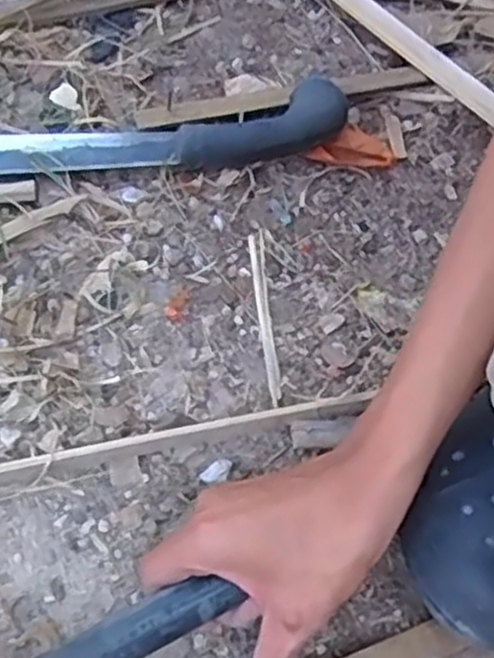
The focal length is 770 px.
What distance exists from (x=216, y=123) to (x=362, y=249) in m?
0.152

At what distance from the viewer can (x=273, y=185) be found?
0.593m

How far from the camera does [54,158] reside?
0.559m

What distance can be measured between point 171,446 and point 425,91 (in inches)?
15.00

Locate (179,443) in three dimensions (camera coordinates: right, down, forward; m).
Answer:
(-0.043, 0.070, 0.480)

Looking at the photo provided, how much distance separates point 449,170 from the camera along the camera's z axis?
0.639 meters

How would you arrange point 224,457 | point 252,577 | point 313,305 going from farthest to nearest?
point 313,305 → point 224,457 → point 252,577

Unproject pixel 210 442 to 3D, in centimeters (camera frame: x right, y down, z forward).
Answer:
(-2.4, 7.2, 49.3)

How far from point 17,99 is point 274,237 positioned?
0.240m

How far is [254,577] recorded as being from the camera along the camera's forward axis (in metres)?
0.405

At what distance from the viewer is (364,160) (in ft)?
2.008

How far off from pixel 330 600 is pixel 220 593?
0.059 metres

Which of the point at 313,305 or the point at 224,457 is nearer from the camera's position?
the point at 224,457

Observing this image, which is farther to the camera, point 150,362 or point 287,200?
point 287,200

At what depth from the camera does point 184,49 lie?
26.12 inches

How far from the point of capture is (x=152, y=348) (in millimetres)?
518

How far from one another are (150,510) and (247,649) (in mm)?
97

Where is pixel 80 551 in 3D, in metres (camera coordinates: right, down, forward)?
(-0.099, 0.129, 0.454)

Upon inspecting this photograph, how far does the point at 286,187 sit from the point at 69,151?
0.168 meters

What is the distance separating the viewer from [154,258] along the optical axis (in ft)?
1.796

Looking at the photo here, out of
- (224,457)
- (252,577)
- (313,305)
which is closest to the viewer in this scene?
(252,577)

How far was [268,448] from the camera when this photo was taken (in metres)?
0.504

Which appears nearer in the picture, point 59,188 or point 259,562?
point 259,562
